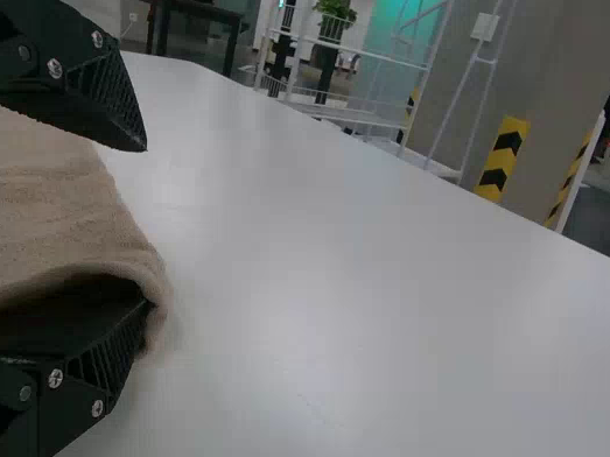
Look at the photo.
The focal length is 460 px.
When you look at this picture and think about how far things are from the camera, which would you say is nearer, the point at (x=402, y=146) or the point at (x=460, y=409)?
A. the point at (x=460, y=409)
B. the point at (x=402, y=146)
A.
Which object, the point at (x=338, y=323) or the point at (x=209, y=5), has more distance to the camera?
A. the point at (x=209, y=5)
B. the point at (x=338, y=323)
A.
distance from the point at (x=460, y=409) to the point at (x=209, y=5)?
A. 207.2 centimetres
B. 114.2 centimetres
A.
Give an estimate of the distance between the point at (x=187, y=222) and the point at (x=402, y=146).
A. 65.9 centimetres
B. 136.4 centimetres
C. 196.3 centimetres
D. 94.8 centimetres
C.
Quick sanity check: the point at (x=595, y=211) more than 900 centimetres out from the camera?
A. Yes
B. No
B.
